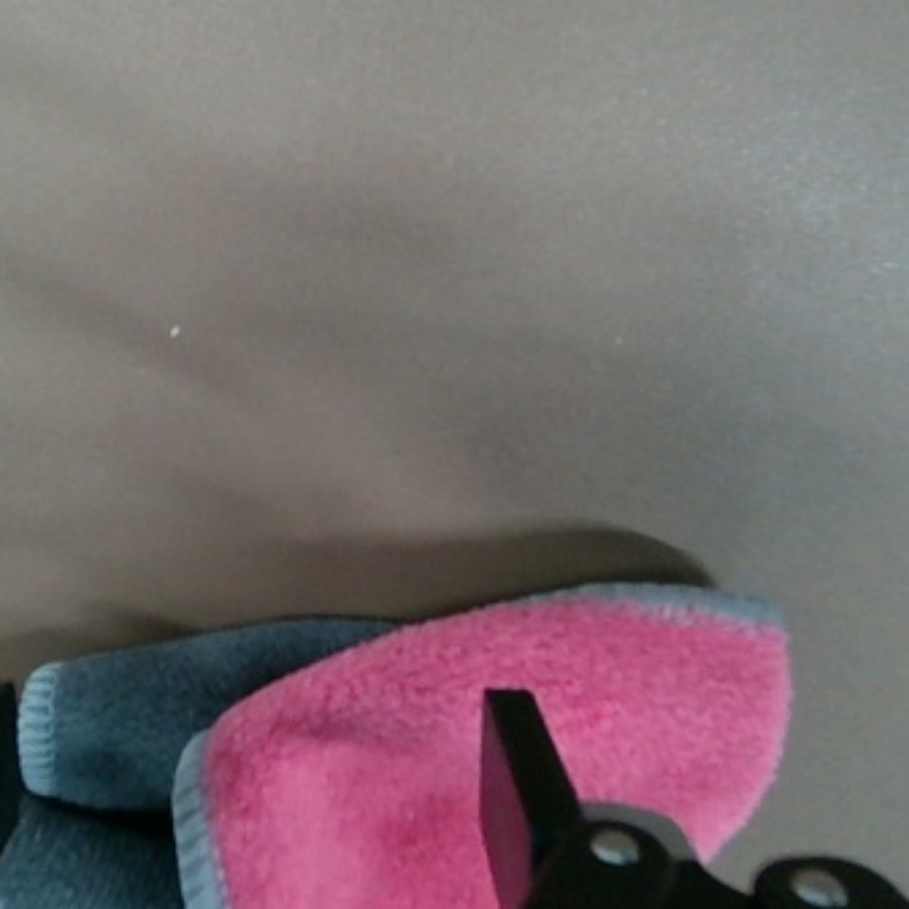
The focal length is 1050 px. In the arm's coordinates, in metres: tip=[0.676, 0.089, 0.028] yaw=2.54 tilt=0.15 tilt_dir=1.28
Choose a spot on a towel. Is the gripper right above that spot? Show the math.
Towel: at (328, 823)
Spot straight below the gripper: (257, 728)
Error right in the picture ≈ 0.011 m
Error up in the picture ≈ -0.013 m
Picture right, in the arm's axes = (cos(yaw), sin(yaw)) = (cos(2.54), sin(2.54)) = (-0.824, 0.566)
Picture up, in the arm's axes = (-sin(yaw), cos(yaw)) = (-0.566, -0.824)
Move = error right × picture right + error up × picture up = 0.011 × (-0.824, 0.566) + (-0.013) × (-0.566, -0.824) = (-0.002, 0.017) m
Goal = tip + move = (0.676, 0.089) + (-0.002, 0.017) = (0.674, 0.106) m
Length of the move = √((-0.002)² + 0.017²) = 0.017 m
Lined up (within 0.02 m)? 0.017 < 0.02, so yes
